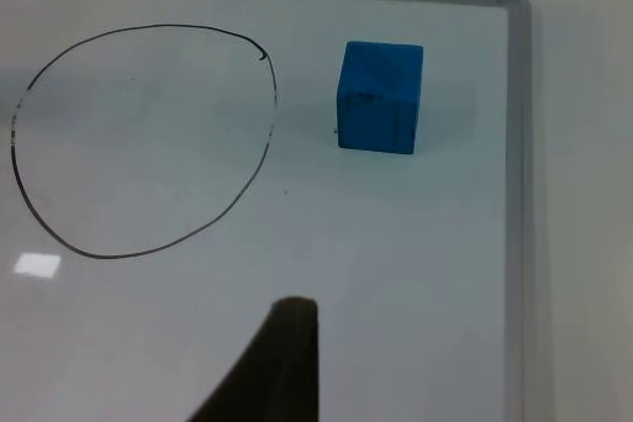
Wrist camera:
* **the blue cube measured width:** 5 cm
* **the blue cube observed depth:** 44 cm
